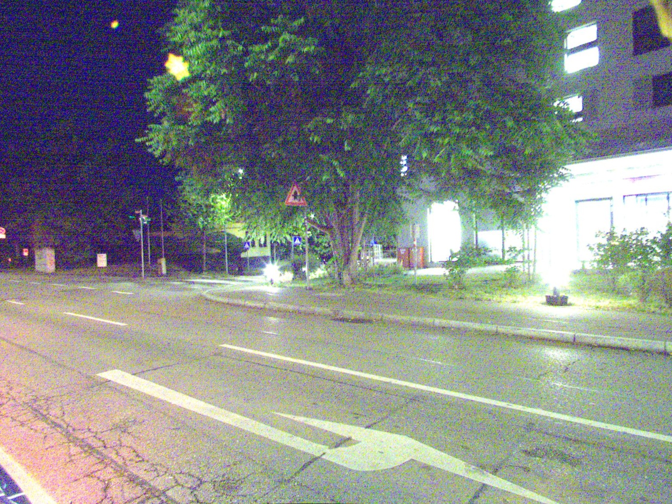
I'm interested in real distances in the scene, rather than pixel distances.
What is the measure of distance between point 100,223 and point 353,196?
74.9 ft

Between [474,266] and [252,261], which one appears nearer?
[474,266]

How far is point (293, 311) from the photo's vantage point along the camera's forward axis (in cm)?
976

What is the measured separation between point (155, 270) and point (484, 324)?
31450 mm

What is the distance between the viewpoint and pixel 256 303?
1060cm

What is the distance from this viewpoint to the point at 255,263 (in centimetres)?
4536

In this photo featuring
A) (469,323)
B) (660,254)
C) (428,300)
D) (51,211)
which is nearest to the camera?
(469,323)

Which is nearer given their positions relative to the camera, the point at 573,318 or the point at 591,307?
the point at 573,318

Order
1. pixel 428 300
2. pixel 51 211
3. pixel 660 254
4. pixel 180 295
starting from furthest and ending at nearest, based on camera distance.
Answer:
1. pixel 51 211
2. pixel 180 295
3. pixel 660 254
4. pixel 428 300

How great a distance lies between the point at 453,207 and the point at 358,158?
15.1 feet

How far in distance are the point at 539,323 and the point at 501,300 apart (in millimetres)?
2280

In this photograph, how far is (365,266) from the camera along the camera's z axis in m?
17.7

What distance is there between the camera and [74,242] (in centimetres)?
2965

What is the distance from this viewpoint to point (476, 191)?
457 inches

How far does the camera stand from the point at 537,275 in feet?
49.0

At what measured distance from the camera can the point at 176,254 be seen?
38381mm

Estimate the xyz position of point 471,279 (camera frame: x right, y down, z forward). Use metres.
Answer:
(4.76, 0.93, 15.03)

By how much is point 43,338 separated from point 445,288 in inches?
374

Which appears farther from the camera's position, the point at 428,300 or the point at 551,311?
the point at 428,300

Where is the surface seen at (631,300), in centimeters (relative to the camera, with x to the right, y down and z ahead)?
(609, 97, 901)

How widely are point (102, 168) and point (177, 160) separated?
21.6 meters

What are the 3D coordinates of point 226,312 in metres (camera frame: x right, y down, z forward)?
(-2.61, 1.41, 9.89)

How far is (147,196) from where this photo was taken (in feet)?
119
